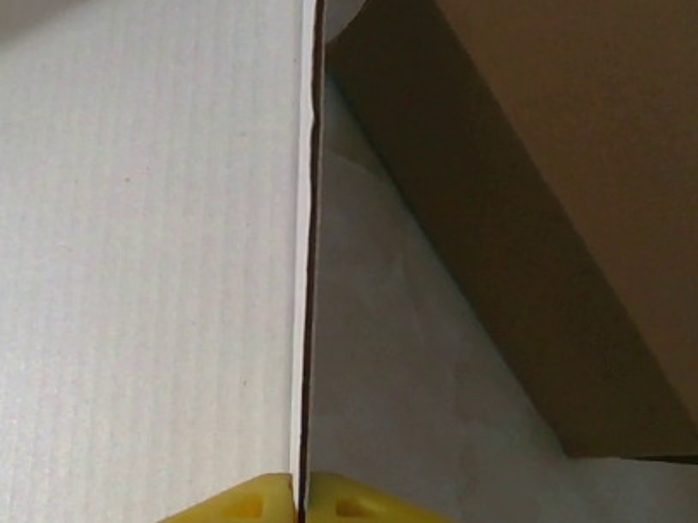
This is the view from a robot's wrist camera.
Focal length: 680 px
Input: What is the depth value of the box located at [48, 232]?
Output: It's about 0.135 meters away.
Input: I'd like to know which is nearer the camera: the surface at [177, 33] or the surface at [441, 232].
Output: The nearer one is the surface at [177, 33].
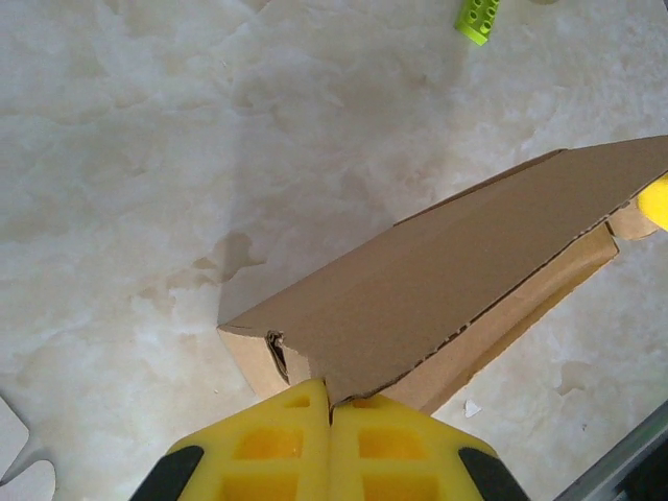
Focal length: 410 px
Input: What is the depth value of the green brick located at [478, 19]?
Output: It's about 0.361 meters away.
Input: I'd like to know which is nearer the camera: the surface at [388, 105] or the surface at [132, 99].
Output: The nearer one is the surface at [132, 99].
